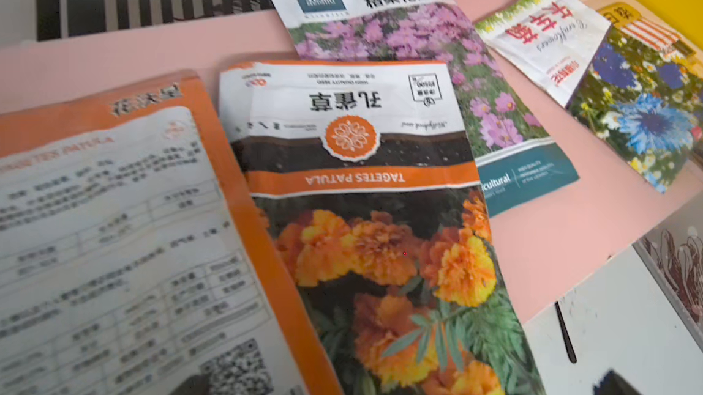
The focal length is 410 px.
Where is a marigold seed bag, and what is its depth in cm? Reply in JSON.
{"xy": [352, 151], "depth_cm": 17.5}
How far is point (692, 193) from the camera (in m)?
0.24
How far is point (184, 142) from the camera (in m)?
0.16
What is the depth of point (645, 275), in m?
0.72
